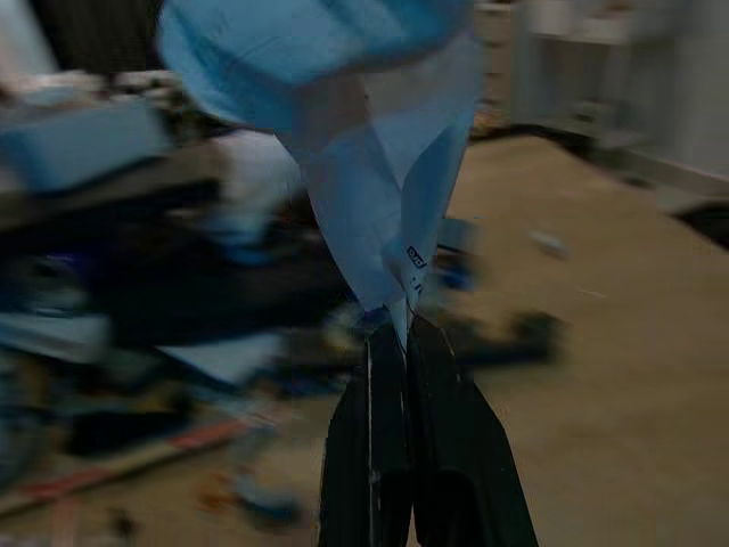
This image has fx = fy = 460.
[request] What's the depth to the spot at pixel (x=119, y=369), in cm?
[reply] 33.3 cm.
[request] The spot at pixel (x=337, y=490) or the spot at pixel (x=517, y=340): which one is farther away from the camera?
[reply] The spot at pixel (x=517, y=340), I'd say.
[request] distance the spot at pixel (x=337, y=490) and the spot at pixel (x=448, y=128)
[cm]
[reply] Somewhere around 7.5 cm.
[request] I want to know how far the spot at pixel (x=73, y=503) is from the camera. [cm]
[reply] 27.7 cm from the camera.
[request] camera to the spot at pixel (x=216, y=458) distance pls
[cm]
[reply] I'd estimate 29.0 cm.
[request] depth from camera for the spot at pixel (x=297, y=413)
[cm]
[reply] 31.1 cm, roughly.
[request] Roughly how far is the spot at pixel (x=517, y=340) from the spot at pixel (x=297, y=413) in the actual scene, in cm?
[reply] The distance is about 15.9 cm.
